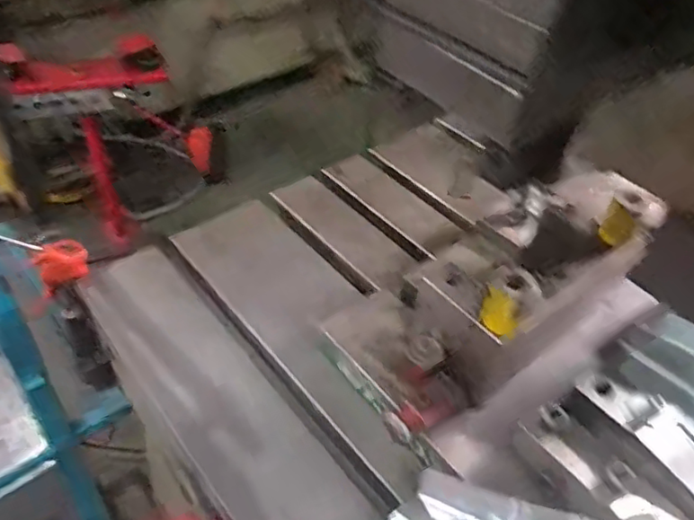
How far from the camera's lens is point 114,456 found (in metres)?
1.538

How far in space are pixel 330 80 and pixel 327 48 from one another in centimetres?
13.1

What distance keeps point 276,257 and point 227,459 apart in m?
0.247

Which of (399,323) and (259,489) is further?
(399,323)

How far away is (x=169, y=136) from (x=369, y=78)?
89.8cm

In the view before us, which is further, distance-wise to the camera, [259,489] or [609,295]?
[609,295]

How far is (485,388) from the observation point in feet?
2.063

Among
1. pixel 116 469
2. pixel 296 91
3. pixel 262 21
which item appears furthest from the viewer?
pixel 296 91

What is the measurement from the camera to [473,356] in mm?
636

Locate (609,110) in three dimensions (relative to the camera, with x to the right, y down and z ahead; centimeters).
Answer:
(17.4, -9.9, 39.6)

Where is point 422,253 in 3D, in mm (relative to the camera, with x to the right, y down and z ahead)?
(100, -9, 807)

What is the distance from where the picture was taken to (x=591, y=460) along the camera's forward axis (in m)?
0.561

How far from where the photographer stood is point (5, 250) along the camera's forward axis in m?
0.723

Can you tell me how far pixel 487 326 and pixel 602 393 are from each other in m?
0.133

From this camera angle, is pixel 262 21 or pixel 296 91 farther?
pixel 296 91

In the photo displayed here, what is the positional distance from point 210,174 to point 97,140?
1.353 feet

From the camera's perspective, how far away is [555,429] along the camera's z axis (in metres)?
0.578

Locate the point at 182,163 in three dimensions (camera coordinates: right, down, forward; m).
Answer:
(-0.641, -0.380, 2.339)

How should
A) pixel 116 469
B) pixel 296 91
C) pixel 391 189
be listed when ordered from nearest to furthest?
1. pixel 391 189
2. pixel 116 469
3. pixel 296 91

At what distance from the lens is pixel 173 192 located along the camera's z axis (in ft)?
7.728

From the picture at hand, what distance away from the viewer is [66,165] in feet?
6.712

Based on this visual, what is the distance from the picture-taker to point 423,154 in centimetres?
101.4

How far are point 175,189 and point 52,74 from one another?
785mm
